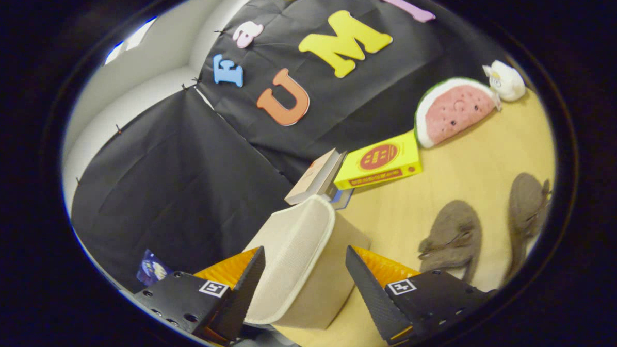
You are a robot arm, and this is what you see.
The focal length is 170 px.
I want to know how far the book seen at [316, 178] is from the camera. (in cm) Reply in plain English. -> Looks like 57.3 cm.
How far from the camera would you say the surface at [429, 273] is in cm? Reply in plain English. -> Its depth is about 6.1 cm.
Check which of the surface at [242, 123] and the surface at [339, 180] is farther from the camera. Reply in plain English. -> The surface at [242, 123] is deeper.
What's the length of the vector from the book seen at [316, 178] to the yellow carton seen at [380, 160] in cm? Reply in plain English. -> I'd say 22.9 cm.
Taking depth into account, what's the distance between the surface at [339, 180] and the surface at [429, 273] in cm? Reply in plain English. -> My estimate is 44.7 cm.
